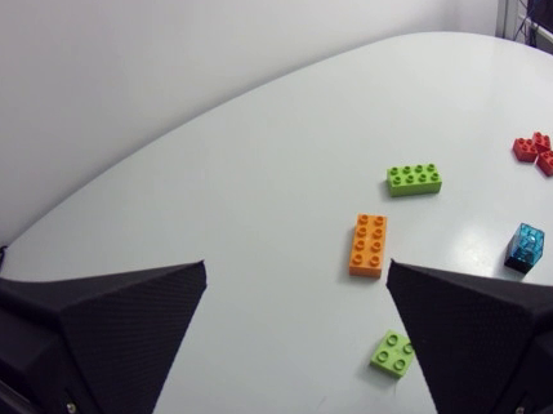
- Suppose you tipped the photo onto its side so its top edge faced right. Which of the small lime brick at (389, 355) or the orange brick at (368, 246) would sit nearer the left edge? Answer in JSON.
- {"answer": "the small lime brick"}
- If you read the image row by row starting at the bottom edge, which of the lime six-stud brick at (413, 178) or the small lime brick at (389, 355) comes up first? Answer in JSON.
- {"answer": "the small lime brick"}
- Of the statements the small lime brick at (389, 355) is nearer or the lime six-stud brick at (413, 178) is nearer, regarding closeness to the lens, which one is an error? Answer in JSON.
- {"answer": "the lime six-stud brick is nearer"}
